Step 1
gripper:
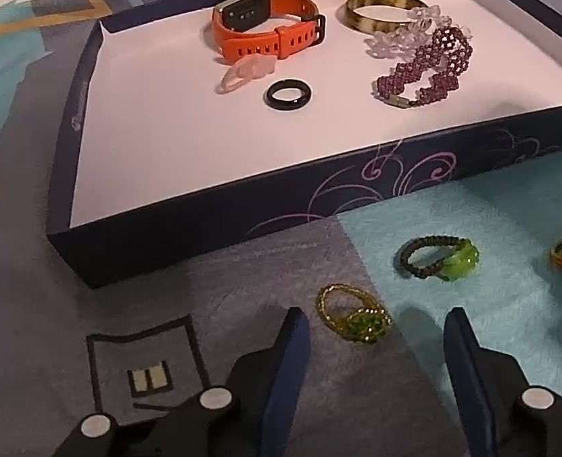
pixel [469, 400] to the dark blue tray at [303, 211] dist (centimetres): 8.7
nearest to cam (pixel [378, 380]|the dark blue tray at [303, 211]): pixel [378, 380]
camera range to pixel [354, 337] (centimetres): 12.5
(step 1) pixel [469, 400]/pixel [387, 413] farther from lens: pixel [387, 413]
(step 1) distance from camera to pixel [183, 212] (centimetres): 13.1
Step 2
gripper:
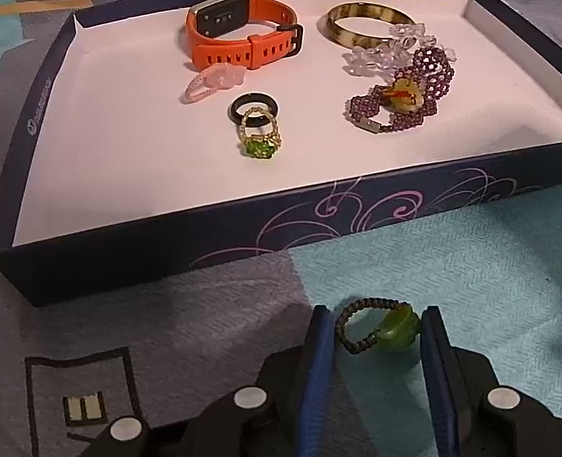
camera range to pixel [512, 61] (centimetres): 23.7
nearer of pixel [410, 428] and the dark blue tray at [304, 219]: pixel [410, 428]
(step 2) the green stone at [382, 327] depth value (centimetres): 12.1
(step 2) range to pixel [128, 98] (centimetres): 20.0
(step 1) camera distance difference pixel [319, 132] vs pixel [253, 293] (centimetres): 4.4
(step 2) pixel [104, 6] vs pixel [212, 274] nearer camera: pixel [212, 274]
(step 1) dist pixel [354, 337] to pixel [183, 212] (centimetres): 6.6
